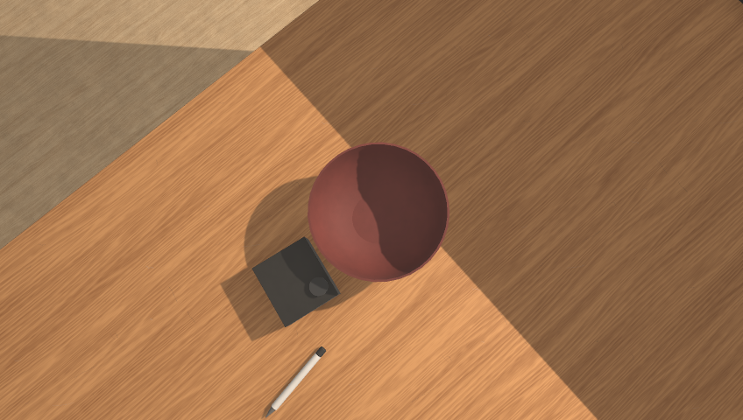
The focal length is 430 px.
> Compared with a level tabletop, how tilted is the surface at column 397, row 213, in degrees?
0
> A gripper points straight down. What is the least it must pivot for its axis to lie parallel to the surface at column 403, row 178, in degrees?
42
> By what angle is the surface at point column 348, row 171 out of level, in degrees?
58
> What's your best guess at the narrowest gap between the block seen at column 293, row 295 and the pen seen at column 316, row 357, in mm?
51
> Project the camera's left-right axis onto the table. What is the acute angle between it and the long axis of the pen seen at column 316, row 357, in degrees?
49
